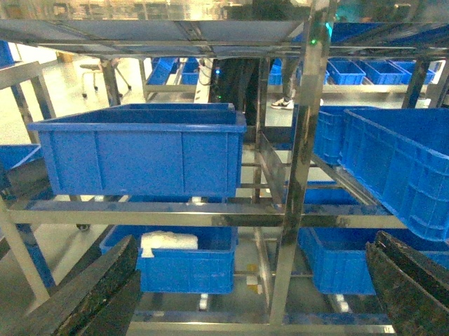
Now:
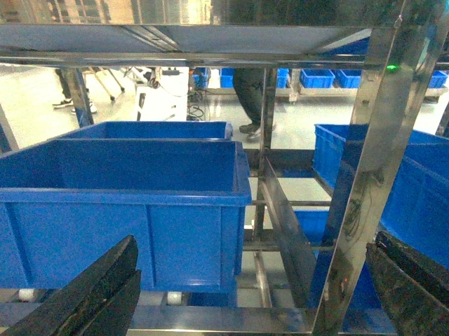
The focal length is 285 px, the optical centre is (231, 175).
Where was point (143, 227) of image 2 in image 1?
[178, 147]
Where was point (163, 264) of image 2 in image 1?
[189, 174]
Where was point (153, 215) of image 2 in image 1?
[185, 139]
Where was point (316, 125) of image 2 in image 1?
hidden
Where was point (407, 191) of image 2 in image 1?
[356, 137]
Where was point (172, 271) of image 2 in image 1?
[196, 180]
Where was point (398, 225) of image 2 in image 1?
[352, 163]
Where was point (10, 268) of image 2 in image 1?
[90, 179]
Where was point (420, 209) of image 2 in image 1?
[363, 147]
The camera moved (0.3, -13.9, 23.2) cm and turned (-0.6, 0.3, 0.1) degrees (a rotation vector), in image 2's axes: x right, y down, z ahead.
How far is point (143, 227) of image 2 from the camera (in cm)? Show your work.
Match in image 1: (178, 147)
Lens distortion: small
With the camera's turn undone = (178, 147) rotated by (0.6, -0.3, -0.1) degrees = (176, 144)
Parallax in y = 144 - 227 = -83 px
Pixels from centre = 144 - 175 = -31 px
Depth = (focal length * move down - pixels from centre * move ahead) / parallax = (285 * (-13.9) - (-31) * 23.2) / (-83) = (-3961.5 - (-719.2)) / (-83) = -3242.3 / (-83) = 39.1 cm
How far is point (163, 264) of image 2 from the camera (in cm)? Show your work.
Match in image 1: (189, 174)
Lens distortion: small
With the camera's turn undone = (189, 174) rotated by (0.6, -0.3, -0.1) degrees = (187, 171)
Parallax in y = 171 - 264 = -93 px
Pixels from centre = 171 - 175 = -4 px
Depth = (focal length * move down - pixels from centre * move ahead) / parallax = (285 * (-13.9) - (-4) * 23.2) / (-93) = (-3961.5 - (-92.8)) / (-93) = -3868.7 / (-93) = 41.6 cm
